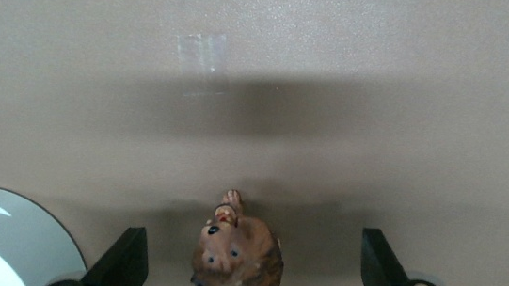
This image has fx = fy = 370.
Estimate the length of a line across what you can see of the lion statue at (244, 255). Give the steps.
Physical size ~ 3.4 cm
Opposite edges: (193, 255), (281, 255)
Size in pixels = 281 - 193 = 88 px
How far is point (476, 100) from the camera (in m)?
0.184
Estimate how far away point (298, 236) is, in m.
0.194
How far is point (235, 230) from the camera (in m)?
0.131
